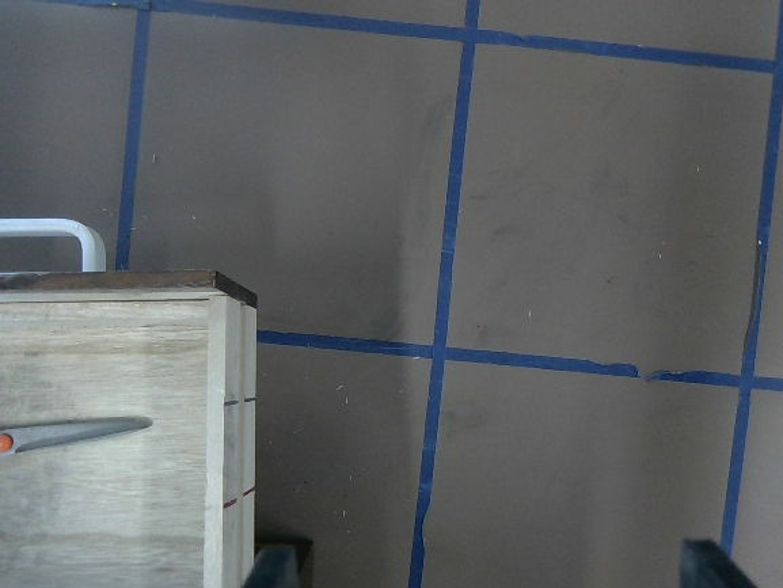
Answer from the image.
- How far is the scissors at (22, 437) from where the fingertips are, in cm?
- 32.2 centimeters
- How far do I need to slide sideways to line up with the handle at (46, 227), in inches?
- Left 8.9 inches
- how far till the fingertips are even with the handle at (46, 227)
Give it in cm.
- 19.0 centimeters
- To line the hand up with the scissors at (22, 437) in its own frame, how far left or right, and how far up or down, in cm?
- Left 25.3 centimeters, down 2.7 centimeters
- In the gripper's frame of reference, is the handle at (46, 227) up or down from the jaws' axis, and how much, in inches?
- Up 3.7 inches
